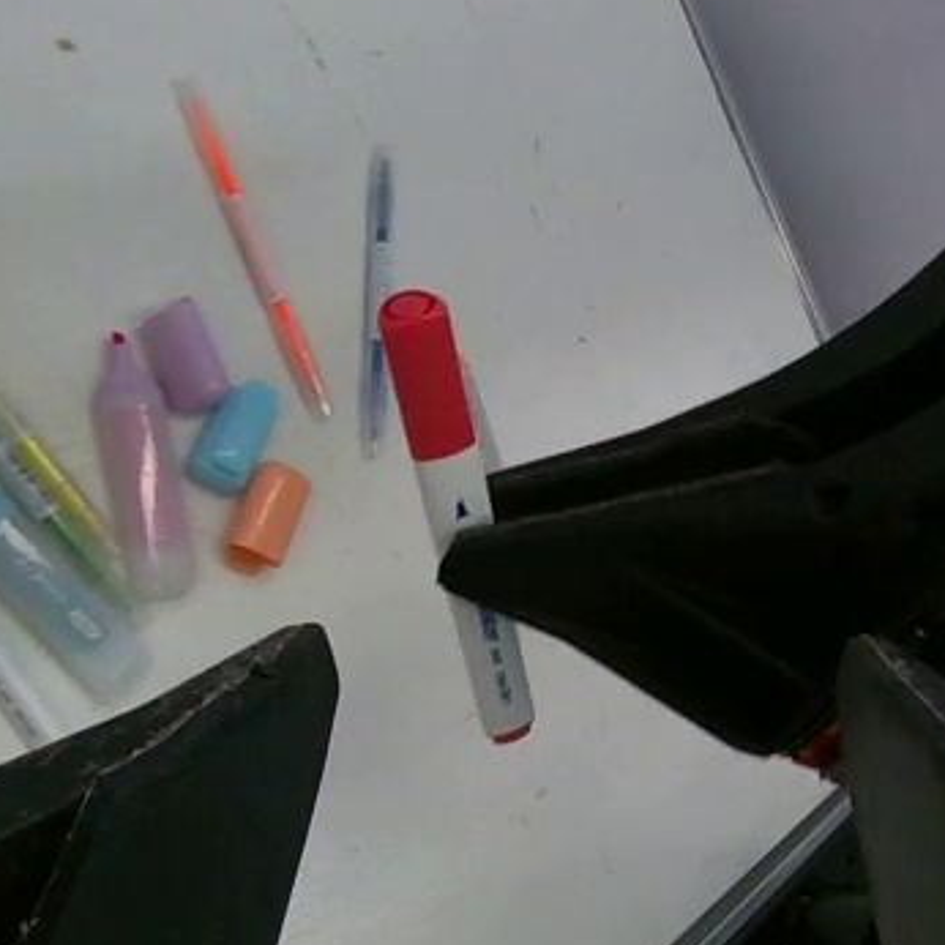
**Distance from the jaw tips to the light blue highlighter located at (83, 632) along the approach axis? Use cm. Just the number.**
13.2

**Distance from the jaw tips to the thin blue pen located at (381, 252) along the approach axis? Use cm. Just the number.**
33.5

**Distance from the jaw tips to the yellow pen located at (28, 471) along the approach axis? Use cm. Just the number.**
17.8

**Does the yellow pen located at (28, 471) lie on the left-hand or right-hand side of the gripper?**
left

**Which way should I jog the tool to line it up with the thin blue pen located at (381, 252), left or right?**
left

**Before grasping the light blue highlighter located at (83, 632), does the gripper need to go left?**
yes

